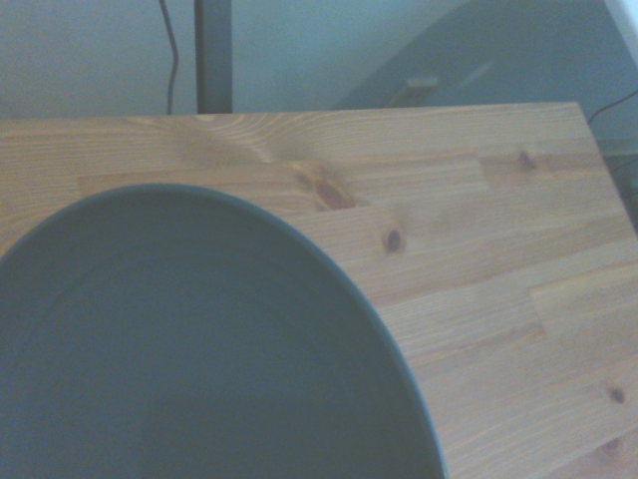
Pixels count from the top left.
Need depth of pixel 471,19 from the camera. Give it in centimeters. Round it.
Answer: I'd estimate 94 cm.
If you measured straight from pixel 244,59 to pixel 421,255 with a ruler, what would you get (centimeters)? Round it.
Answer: Roughly 48 cm in a straight line.
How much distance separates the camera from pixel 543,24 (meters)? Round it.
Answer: I'd estimate 1.03 m.
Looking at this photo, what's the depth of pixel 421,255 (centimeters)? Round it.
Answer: Its depth is about 48 cm.
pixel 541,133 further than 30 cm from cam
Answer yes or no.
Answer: Yes.
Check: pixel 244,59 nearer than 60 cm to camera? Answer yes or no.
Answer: No.
